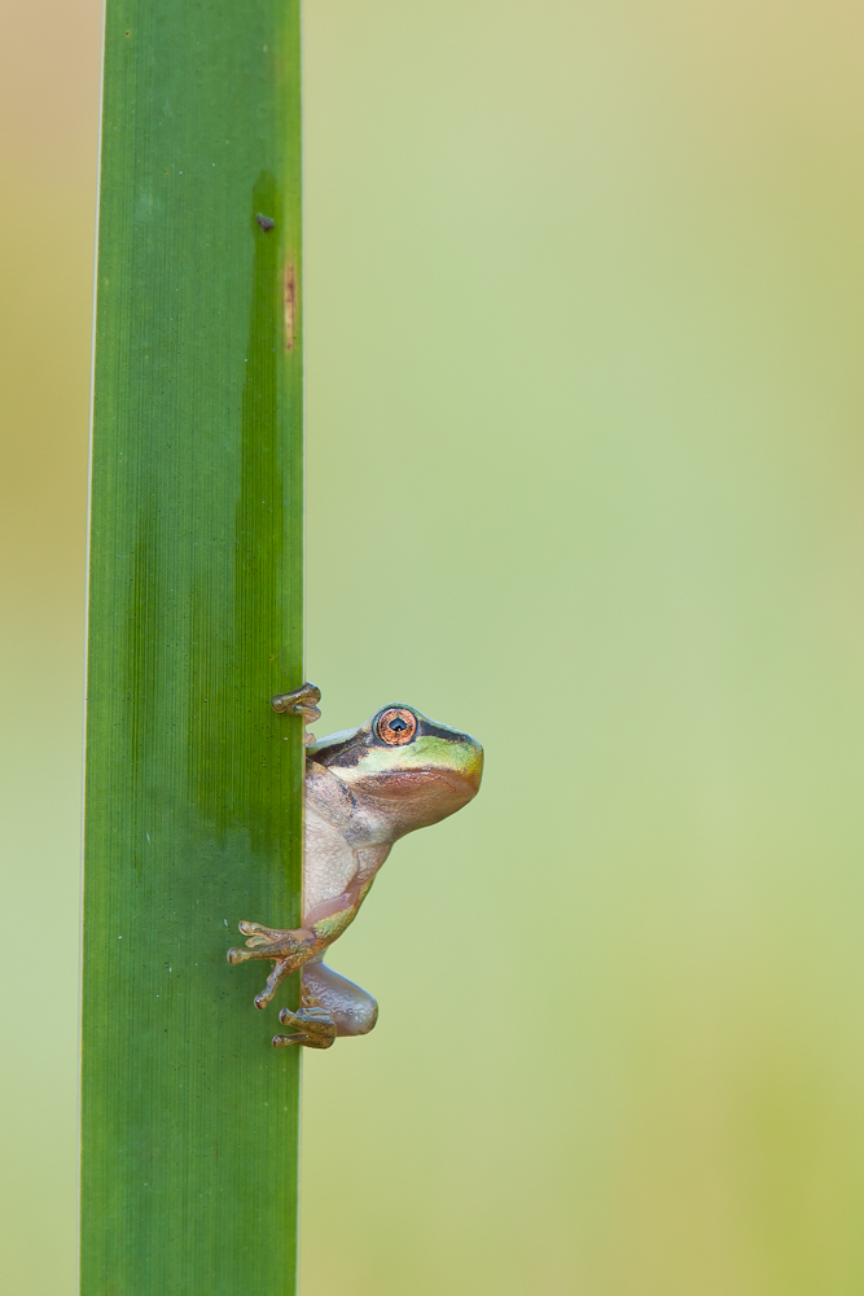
1. Is it the small green frog located at 355,848 or point 113,752 that's closer to the camera?
Point 113,752
2. Can you tell how far point 189,1087 is from the camera?
7.4 cm
3. Need depth of point 117,758 from the camera.
7.3 cm
4. Quick one: depth of point 244,1073?
7.5 cm
5. What is the true 3D distance from point 117,758 to the small green frog located at 355,848?
2.7 cm
